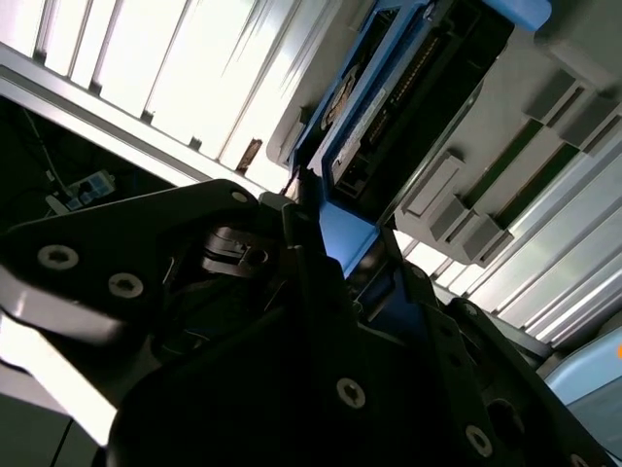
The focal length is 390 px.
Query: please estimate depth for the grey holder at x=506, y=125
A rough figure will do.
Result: roughly 279 mm
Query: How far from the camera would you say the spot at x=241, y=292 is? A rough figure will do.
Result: roughly 105 mm
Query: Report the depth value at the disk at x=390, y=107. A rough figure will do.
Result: roughly 125 mm
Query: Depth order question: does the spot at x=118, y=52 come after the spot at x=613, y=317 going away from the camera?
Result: no
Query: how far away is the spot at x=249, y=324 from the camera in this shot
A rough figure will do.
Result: roughly 78 mm
